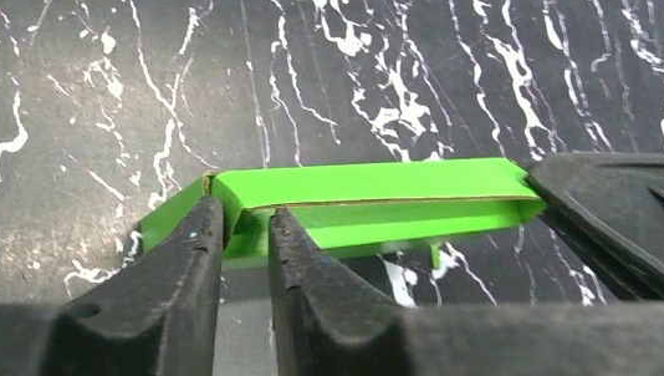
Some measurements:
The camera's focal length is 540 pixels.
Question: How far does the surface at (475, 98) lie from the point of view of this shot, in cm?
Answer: 34 cm.

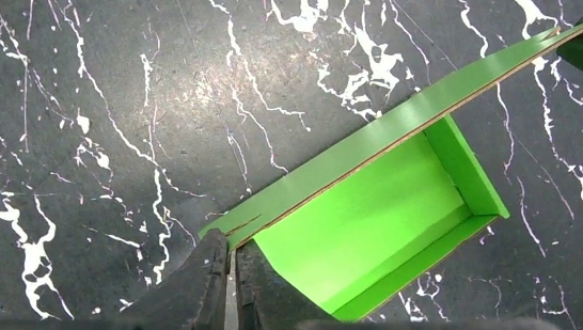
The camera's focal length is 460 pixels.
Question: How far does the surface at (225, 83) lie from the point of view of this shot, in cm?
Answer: 25 cm.

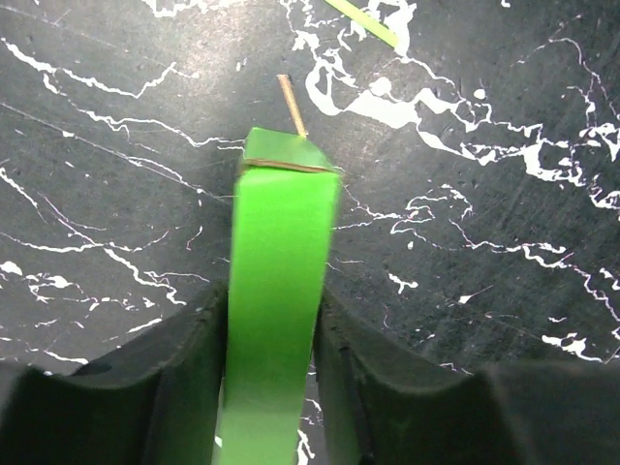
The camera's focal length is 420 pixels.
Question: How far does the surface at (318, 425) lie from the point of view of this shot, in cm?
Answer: 9 cm.

